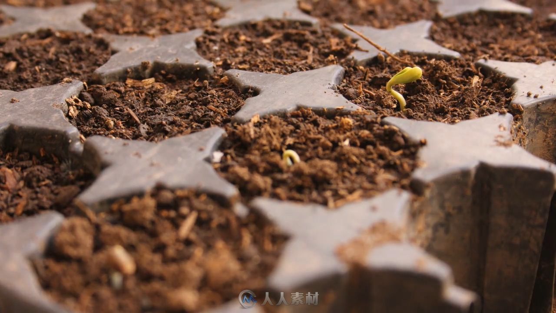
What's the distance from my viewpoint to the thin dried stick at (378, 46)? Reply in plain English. Maybe 25.4cm.
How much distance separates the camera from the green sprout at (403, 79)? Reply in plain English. The green sprout at (403, 79) sits about 23.0cm away.
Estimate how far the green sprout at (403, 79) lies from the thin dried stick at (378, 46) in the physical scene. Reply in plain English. Straight line: 2.8cm.
